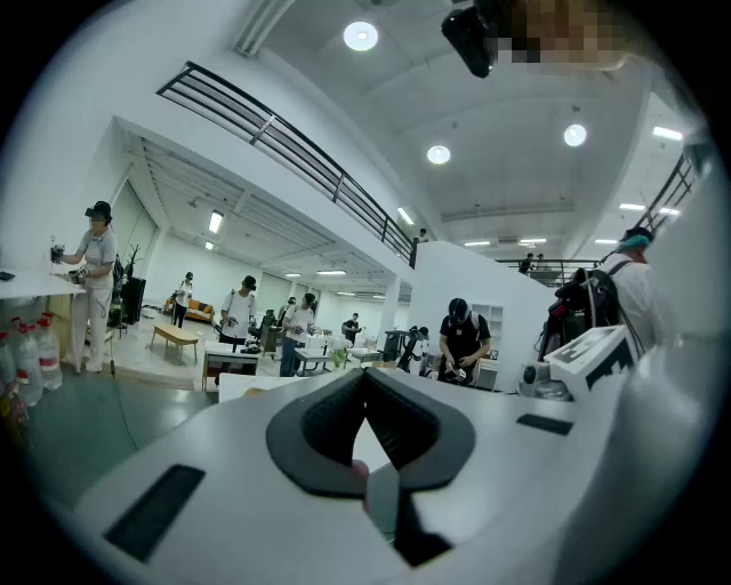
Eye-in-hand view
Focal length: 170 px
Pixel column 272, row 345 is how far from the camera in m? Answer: Pixel column 272, row 345 sits about 3.94 meters away.
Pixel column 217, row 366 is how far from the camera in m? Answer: Pixel column 217, row 366 sits about 1.62 meters away.
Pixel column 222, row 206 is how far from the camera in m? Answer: Pixel column 222, row 206 sits about 2.43 meters away.
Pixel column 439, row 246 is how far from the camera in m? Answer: Pixel column 439, row 246 sits about 4.51 meters away.
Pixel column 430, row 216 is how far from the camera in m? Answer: Pixel column 430, row 216 sits about 5.69 meters away.
